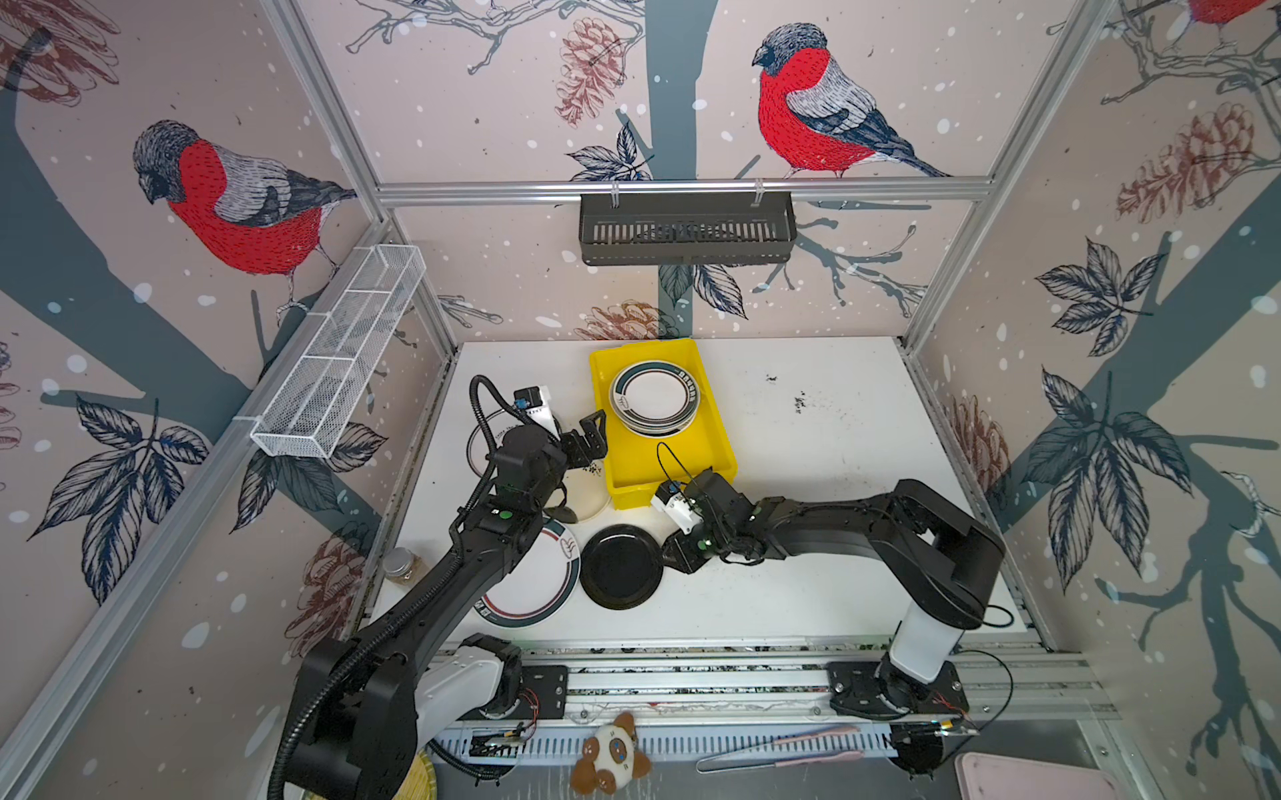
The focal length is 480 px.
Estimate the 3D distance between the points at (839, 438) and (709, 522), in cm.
47.1
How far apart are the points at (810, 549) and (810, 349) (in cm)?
73.1
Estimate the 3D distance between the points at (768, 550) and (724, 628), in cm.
23.1
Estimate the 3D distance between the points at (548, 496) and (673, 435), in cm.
40.2
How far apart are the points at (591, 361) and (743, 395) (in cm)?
36.5
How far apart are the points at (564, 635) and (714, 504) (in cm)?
35.5
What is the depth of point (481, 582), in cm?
54.4
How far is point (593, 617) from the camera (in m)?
0.82
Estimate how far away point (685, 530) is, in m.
0.80
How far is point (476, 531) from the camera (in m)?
0.58
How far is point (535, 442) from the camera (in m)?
0.63
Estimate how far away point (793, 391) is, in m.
1.15
